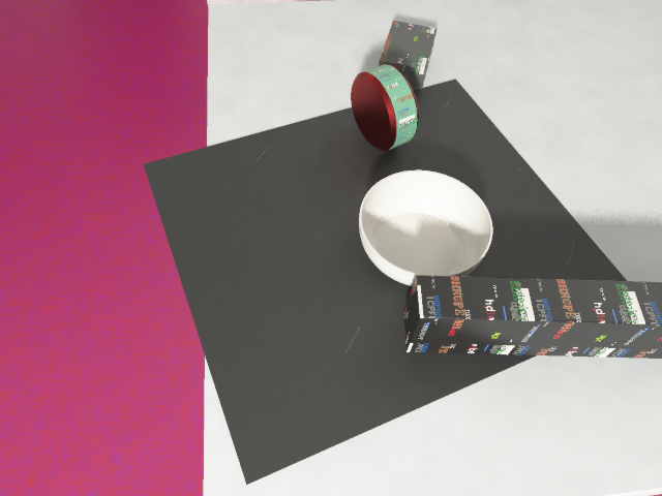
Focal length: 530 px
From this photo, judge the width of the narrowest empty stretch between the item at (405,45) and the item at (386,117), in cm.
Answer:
5.7
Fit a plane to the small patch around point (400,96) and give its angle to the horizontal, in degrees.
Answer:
35
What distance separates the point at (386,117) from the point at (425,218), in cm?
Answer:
10.9
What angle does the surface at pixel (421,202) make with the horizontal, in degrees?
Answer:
51
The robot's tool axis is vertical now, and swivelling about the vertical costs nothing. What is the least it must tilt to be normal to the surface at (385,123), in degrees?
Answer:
89
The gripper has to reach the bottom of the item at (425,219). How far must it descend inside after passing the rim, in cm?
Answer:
4.1
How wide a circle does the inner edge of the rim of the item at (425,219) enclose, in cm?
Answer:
11.6
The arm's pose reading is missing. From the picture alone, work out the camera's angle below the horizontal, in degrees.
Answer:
56
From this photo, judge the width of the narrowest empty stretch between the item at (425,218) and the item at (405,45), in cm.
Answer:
18.0
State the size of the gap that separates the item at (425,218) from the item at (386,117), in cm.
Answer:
5.2
